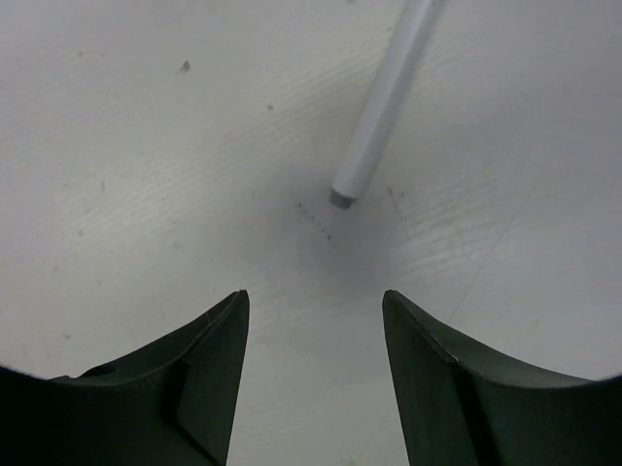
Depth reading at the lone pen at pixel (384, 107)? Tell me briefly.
16.8 cm.
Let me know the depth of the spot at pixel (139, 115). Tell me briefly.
It's roughly 17.6 cm from the lens.
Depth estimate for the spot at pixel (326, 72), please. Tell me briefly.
It's 16.5 cm away.
